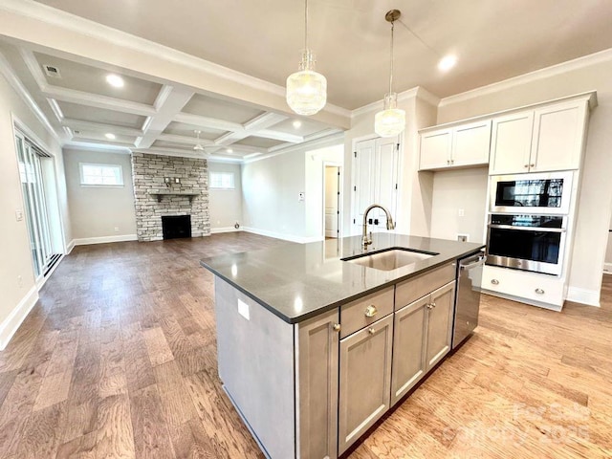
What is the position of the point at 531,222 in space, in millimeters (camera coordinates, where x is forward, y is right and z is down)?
(2967, 2607, -83)

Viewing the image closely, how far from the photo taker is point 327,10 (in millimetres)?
2211

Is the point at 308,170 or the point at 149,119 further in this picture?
the point at 308,170

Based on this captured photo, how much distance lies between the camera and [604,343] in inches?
90.1

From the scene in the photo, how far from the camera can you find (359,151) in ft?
15.0

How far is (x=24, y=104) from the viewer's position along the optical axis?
3680mm

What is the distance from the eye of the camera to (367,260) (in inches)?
79.4

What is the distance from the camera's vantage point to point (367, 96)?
3.97 metres

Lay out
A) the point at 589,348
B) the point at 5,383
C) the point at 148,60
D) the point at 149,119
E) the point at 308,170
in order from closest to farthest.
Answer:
the point at 5,383 < the point at 589,348 < the point at 148,60 < the point at 149,119 < the point at 308,170

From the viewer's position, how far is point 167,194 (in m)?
8.17

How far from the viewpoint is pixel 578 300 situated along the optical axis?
3.17m

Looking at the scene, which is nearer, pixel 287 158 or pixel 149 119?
pixel 149 119

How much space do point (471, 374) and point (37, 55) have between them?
518cm

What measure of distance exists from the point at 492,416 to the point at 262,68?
3863mm

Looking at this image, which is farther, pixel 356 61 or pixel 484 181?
pixel 484 181

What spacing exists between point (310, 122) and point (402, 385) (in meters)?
4.65

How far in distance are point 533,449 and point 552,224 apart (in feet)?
8.02

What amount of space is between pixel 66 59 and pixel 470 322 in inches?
184

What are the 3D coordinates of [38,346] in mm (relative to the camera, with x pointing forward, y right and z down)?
(2295, -2393, 1049)

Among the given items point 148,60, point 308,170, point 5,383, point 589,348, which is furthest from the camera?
point 308,170

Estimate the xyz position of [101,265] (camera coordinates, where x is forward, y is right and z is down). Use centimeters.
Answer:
(509, -405, 71)

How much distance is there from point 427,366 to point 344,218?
11.4 feet

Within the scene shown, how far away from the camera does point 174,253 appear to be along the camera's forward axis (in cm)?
611
